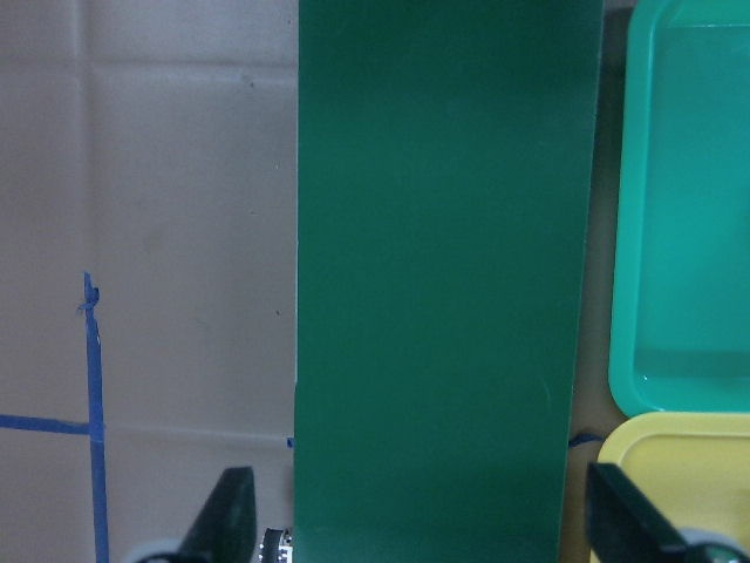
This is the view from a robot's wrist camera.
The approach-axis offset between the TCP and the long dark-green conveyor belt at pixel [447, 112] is 12.1cm.
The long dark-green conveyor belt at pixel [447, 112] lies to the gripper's right.
